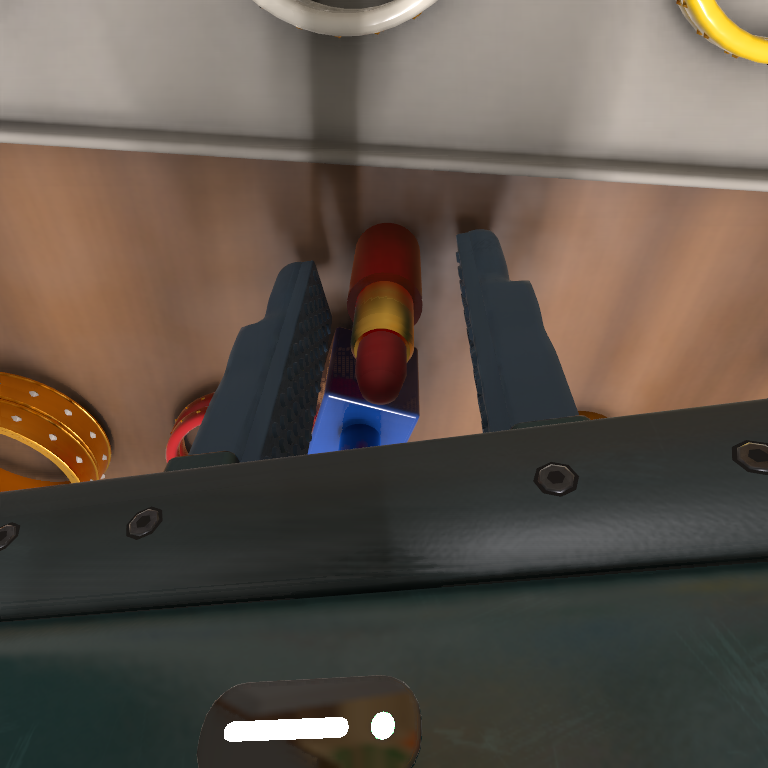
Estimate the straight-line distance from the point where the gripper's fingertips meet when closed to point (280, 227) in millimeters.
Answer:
39

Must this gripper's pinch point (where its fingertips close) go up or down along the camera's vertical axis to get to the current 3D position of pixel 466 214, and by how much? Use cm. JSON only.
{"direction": "up", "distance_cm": 2.0}

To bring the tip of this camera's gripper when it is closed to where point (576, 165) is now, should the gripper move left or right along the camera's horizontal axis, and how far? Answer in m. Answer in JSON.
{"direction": "right", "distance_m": 0.047}

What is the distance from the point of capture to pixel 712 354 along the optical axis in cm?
18.7

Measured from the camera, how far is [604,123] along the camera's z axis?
0.14 m

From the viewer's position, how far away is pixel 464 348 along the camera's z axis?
0.19 m

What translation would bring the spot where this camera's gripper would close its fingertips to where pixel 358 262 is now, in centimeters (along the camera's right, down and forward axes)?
(-0.9, -0.4, -0.4)

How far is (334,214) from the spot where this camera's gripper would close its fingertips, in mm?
28

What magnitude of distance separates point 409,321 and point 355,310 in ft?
0.05

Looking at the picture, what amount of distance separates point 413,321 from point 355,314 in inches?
0.57

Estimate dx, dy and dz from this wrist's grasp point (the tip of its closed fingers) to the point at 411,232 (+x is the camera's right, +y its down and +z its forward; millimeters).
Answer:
(6, -16, 11)

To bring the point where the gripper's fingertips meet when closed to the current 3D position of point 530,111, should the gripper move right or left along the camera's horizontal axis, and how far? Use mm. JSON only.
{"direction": "right", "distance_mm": 35}

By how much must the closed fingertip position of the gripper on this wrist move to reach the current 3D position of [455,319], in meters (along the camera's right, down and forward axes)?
(0.022, 0.008, 0.031)

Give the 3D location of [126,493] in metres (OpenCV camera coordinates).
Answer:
(-0.035, 0.015, 0.072)

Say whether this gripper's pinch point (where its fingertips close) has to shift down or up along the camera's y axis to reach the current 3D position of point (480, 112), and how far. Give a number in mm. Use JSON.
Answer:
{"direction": "up", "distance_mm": 39}

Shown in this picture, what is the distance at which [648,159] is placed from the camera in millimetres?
141

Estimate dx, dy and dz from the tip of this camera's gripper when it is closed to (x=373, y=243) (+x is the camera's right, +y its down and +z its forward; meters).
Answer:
(-0.005, -0.010, -0.001)

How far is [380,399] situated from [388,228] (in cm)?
6.3

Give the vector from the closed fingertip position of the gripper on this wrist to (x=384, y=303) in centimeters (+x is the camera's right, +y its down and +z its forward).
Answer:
(-0.2, 1.0, -2.2)

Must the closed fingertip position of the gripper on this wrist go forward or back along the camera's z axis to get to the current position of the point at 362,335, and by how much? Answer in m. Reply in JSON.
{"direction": "back", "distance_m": 0.027}
